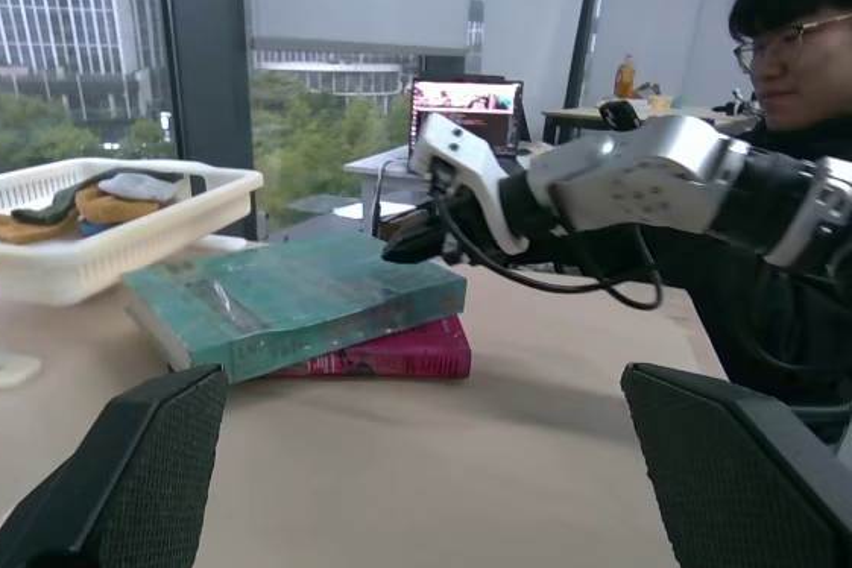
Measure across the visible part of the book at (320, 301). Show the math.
Real span ≈ 24.6 cm
Edges: (148, 332), (462, 276)
Span in the image = √((462 − 148)² + (332 − 276)²) = 319 px
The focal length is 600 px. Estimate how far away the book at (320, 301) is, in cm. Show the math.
Distance = focal length × real span ÷ span in the image = 600 × 24.6 ÷ 319 = 46.3 cm
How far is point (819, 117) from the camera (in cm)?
80.1
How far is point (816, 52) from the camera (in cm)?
76.4
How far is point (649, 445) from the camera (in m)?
0.095
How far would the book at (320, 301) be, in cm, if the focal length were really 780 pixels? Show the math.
Distance = focal length × real span ÷ span in the image = 780 × 24.6 ÷ 319 = 60.2 cm
